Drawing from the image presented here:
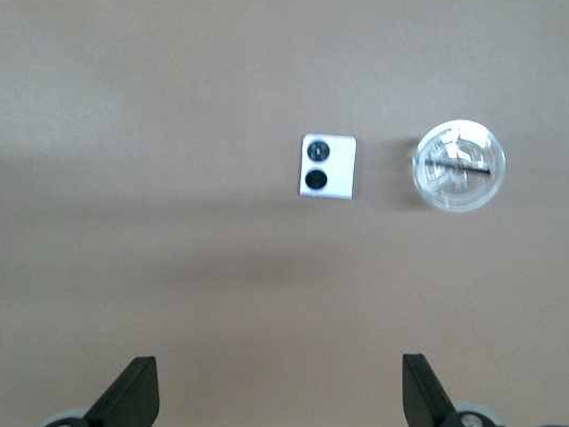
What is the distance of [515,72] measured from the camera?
21.04 inches

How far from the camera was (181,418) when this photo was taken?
2.281 feet

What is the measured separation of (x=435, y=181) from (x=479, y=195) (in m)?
0.050

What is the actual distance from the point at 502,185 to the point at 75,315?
684mm

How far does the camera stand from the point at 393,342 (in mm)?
623

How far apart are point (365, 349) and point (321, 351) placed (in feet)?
0.222

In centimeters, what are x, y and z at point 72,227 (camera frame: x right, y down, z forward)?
(-32.8, 2.2, 66.2)

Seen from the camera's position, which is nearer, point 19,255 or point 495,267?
point 495,267

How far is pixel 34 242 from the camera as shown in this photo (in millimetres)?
676

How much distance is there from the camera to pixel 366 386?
64.1cm

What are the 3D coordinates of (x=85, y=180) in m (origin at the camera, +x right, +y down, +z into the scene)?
(-0.301, -0.051, 0.646)

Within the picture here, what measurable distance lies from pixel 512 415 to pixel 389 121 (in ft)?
1.596

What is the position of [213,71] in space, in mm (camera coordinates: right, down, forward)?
(-100, -200, 591)

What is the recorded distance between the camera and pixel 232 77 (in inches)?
23.18

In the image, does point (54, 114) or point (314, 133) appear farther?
point (54, 114)

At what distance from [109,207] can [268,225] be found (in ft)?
0.810

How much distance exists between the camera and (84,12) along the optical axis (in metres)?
0.602

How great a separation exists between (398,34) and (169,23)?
31.8 cm

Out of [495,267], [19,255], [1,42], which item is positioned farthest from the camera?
[19,255]

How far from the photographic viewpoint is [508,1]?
1.711 ft

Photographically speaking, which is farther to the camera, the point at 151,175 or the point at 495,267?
the point at 151,175

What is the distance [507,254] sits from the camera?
1.895 ft

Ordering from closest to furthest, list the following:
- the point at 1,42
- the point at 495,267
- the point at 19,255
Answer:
the point at 495,267 → the point at 1,42 → the point at 19,255
